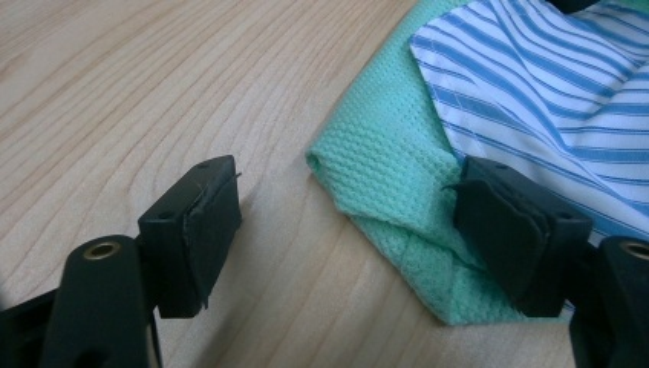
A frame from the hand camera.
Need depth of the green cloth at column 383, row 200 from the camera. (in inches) approximately 3.5 in
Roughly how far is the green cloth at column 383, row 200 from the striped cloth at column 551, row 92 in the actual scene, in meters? approximately 0.081 m
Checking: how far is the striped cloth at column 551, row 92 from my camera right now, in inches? approximately 4.7 in
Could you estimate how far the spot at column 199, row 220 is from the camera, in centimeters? approximately 6.9 cm
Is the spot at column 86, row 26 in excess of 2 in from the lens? yes
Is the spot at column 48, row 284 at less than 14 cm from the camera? yes
